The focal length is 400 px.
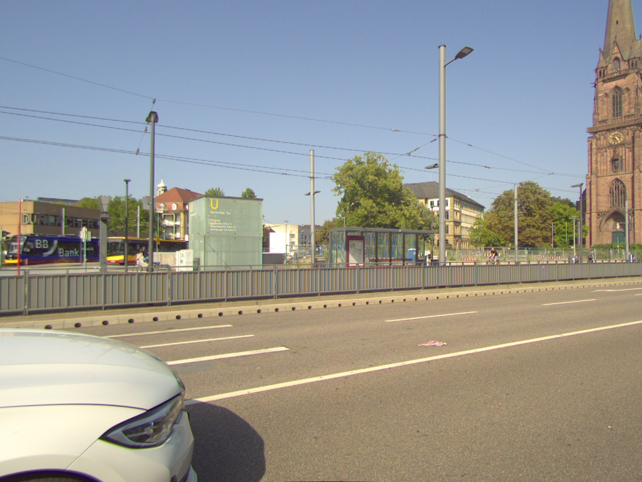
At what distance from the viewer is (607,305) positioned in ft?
33.7

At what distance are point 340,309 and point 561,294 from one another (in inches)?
329

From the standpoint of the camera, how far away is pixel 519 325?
7477 millimetres

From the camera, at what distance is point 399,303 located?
37.1ft

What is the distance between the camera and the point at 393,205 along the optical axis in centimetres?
7709

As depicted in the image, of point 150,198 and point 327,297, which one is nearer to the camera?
point 150,198

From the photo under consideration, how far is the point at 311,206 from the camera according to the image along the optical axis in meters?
23.9

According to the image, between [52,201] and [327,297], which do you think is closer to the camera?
[327,297]

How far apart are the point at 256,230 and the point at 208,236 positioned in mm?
2747

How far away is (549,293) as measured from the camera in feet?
45.5

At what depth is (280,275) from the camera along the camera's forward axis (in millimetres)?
11468

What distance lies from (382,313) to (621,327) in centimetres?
461

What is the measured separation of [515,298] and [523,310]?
315 cm

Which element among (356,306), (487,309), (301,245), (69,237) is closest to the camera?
(487,309)

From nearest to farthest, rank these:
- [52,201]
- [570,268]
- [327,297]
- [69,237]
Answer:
[327,297] → [570,268] → [69,237] → [52,201]

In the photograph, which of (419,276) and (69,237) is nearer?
(419,276)

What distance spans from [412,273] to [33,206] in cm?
5539

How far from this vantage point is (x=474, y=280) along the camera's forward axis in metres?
16.3

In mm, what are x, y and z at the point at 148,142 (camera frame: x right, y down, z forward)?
(-4265, -2334, 9930)

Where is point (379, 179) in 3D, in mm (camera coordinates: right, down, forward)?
(11294, -11305, 75878)

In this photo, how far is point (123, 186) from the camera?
1899cm

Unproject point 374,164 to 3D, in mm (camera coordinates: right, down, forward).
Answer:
(10726, -14492, 78218)

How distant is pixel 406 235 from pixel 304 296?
58.6ft
